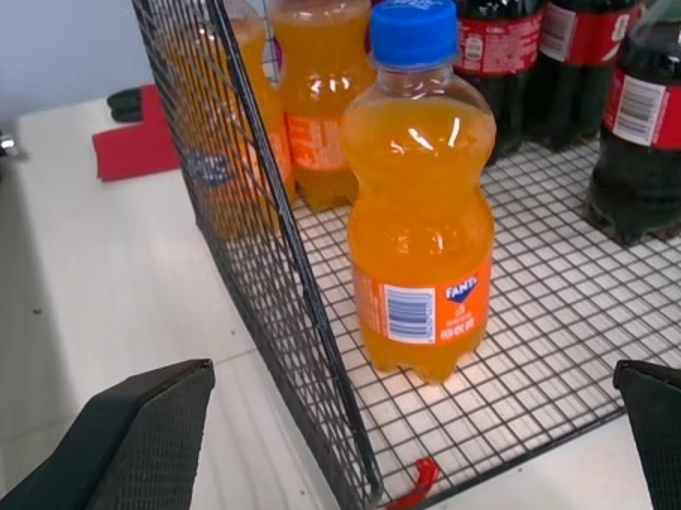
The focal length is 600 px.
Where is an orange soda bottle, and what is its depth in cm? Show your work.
Position in the image: (419, 192)
Opposite edges: (357, 189), (482, 189)
Apparent size = 482 − 357 = 125 px
Physical size ≈ 4.9 cm
Distance = focal length × physical size / apparent size = 600 × 4.9 / 125 = 23.5 cm
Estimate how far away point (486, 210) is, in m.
0.24
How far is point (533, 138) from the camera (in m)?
0.44
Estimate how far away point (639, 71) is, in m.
0.29
